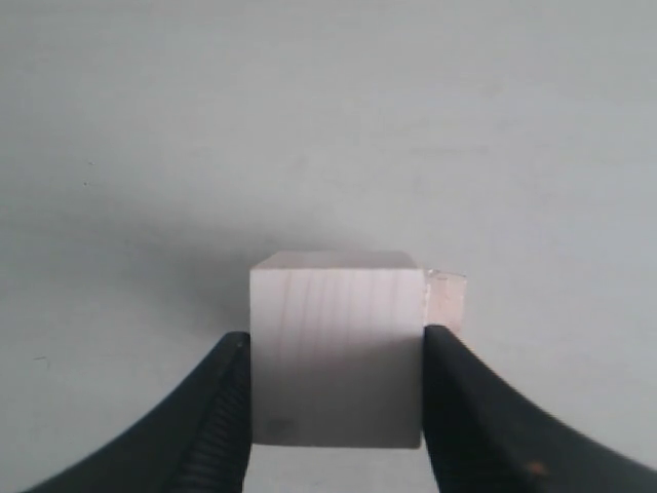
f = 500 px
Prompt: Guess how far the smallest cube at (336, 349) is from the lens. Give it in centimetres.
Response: Relative to the camera, the smallest cube at (336, 349) sits at a depth of 11.0 cm.

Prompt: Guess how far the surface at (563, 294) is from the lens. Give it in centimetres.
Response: Relative to the camera, the surface at (563, 294) sits at a depth of 33.1 cm.

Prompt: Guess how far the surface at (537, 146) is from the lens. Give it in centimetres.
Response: Relative to the camera, the surface at (537, 146) sits at a depth of 34.3 cm.

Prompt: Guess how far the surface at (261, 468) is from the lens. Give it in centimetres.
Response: Relative to the camera, the surface at (261, 468) sits at a depth of 9.3 cm.

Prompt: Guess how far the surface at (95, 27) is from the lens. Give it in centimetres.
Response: Relative to the camera, the surface at (95, 27) sits at a depth of 41.4 cm.

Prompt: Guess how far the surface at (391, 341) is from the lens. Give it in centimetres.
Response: Relative to the camera, the surface at (391, 341) sits at a depth of 10.9 cm.

